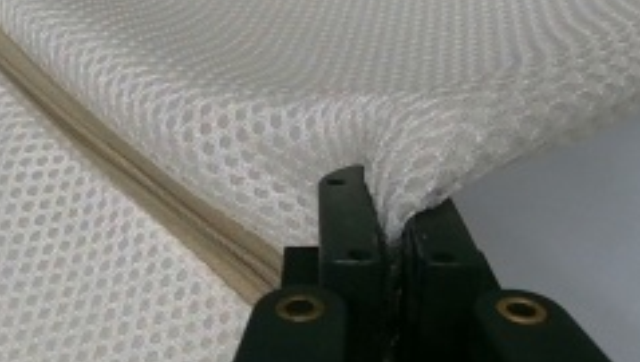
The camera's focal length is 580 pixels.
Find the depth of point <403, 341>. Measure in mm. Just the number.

86

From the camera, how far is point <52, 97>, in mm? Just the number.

166

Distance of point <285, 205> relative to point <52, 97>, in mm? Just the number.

88

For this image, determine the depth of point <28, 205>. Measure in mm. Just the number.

151

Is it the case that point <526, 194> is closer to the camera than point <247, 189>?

no

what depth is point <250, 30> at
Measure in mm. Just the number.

199

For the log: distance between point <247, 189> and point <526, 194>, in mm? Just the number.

125

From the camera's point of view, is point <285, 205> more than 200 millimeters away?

no

